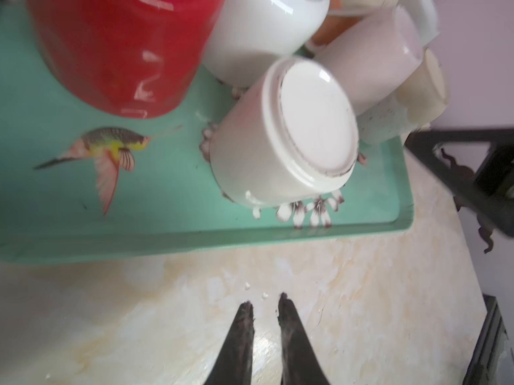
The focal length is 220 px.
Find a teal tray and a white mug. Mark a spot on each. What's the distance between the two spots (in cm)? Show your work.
Teal tray: at (22, 215), depth ≈ 11.1 cm
White mug: at (284, 142), depth ≈ 12.1 cm
Difference in the image plane ≈ 13.8 cm
Depth difference = 12.1 - 11.1 = 1.0 cm
Straight-line distance = sqrt(difference in the image plane^2 + depth difference^2) = sqrt(13.8^2 + 1.0^2) = 13.8 cm
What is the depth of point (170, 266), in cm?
14.9
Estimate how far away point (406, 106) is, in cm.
25.9
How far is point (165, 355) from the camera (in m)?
0.138
